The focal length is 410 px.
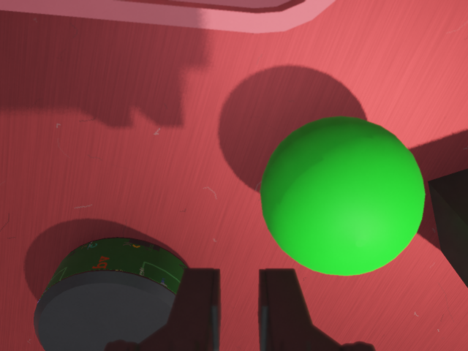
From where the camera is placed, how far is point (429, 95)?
18.8 centimetres

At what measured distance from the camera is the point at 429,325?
0.846 feet

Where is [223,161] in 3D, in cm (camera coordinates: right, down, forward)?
(-0.5, -0.7, 20.3)

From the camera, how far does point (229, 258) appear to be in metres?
0.232

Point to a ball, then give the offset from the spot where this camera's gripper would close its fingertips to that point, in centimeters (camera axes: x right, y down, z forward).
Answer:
(342, 196), offset (3.6, -2.9, 1.4)

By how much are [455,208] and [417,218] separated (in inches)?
1.78

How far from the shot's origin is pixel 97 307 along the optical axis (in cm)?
20.1

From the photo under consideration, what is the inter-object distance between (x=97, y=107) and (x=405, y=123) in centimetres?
14.6

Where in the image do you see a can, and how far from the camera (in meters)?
(107,294), 0.198 meters

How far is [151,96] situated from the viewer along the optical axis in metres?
0.188

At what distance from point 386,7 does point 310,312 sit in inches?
6.89

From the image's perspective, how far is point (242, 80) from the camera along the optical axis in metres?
0.185

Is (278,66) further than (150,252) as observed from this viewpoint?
No

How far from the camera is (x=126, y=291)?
197 millimetres

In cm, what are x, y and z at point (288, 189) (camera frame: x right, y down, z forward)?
(2.0, 0.5, 15.1)

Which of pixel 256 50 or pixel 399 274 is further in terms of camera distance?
pixel 399 274

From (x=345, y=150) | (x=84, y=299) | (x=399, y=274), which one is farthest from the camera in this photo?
(x=399, y=274)

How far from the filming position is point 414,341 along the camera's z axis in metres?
0.264

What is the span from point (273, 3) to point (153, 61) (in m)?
0.057
